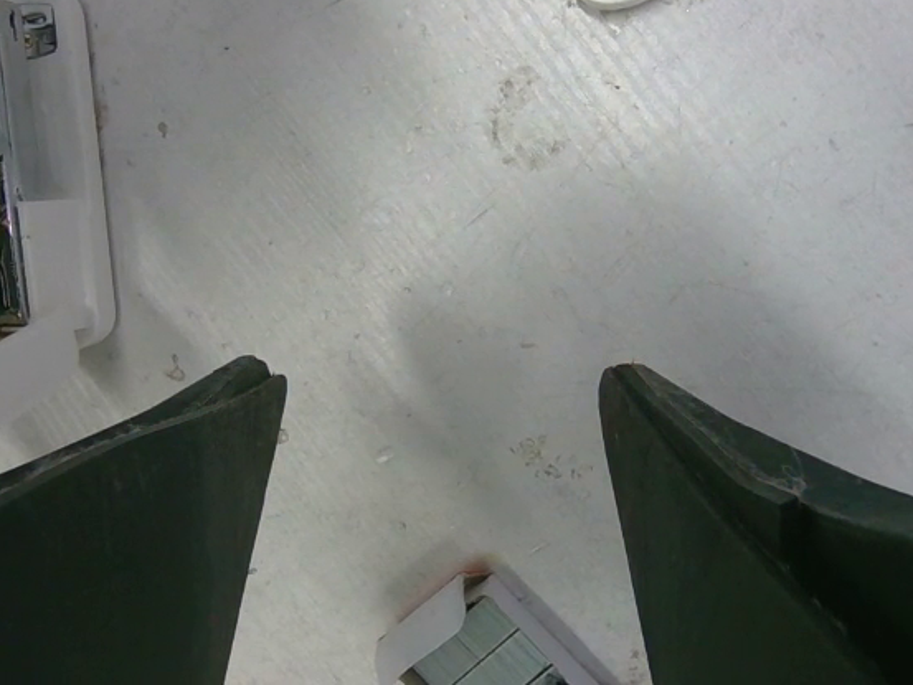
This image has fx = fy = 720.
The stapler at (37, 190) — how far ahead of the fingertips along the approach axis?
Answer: About 6.2 centimeters along the axis.
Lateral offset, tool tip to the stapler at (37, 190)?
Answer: It's 10.9 centimeters left.
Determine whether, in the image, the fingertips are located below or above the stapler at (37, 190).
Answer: The fingertips appear below the stapler at (37, 190) in the image.
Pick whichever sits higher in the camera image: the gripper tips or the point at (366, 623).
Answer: In the camera image, the gripper tips appear higher than the point at (366, 623).
